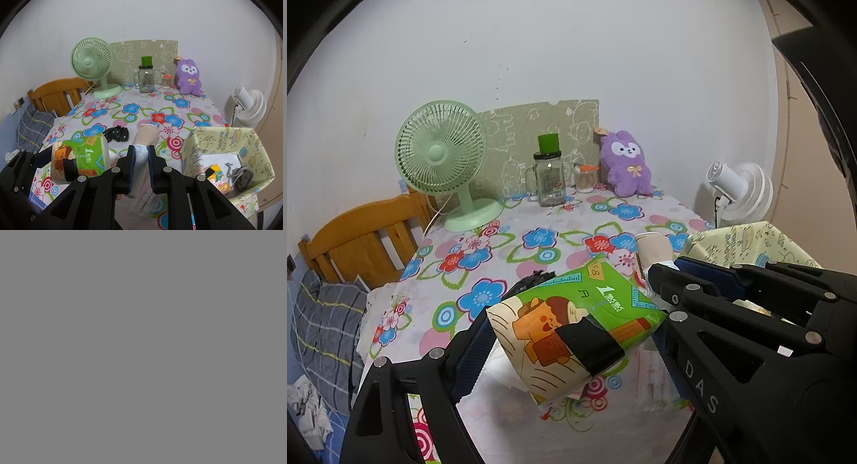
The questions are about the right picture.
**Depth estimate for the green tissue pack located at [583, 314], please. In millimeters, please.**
about 92 mm

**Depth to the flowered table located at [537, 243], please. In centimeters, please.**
about 42.6 cm

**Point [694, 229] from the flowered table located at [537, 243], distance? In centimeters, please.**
about 34.2 cm

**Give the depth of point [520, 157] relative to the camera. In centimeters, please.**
about 61.2 cm

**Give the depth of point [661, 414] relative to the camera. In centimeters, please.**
about 15.9 cm

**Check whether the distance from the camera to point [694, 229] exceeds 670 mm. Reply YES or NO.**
NO

